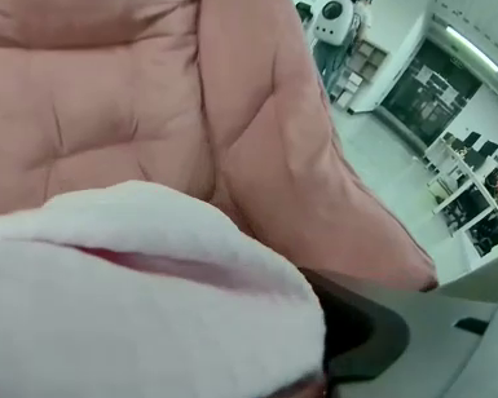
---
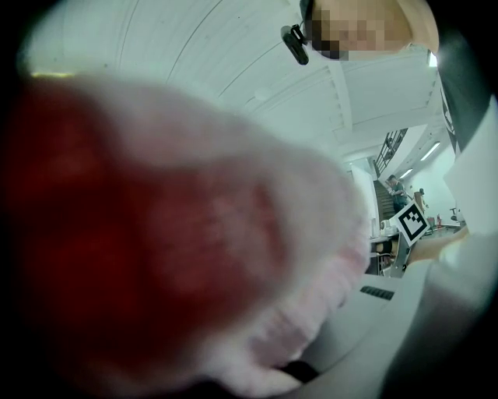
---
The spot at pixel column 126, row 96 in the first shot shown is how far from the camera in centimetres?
21.1
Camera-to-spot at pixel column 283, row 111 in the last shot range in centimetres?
194.0
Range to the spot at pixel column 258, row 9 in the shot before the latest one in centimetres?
22.5
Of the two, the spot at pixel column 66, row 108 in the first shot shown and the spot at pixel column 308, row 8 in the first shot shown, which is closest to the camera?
spot at pixel column 66, row 108 in the first shot shown
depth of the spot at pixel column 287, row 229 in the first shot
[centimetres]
28.0
